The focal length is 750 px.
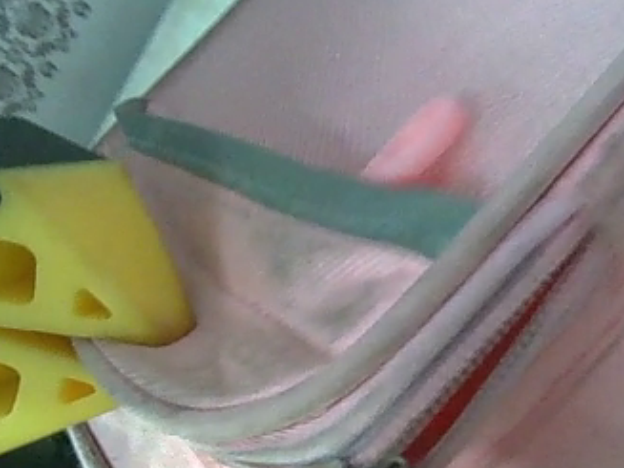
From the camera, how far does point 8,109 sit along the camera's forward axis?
26.80 inches

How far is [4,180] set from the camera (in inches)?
4.85

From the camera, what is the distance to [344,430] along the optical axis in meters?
0.091

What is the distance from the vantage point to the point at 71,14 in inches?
26.68

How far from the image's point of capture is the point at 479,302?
91 mm

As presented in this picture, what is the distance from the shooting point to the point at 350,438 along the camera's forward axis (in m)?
0.090

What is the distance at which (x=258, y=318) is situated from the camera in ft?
0.409

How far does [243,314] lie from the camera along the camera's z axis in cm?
12.9

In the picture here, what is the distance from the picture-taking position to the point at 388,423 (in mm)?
91
